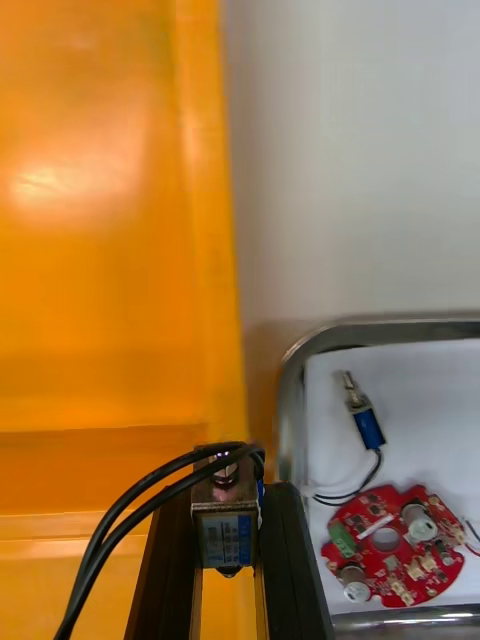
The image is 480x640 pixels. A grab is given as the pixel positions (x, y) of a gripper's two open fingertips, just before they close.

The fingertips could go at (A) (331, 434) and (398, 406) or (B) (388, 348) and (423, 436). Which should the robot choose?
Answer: A

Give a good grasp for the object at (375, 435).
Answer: [[332, 417], [388, 397]]

